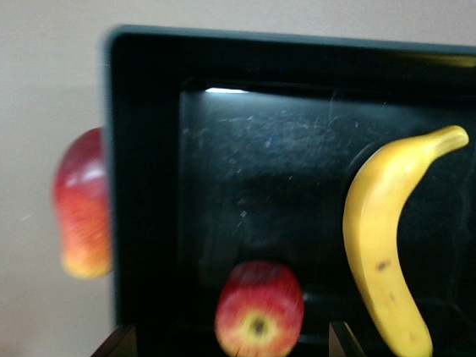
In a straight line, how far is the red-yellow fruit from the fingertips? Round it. roughly 14 cm
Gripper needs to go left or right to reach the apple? It's right for the apple.
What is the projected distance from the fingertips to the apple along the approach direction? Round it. 6 cm.
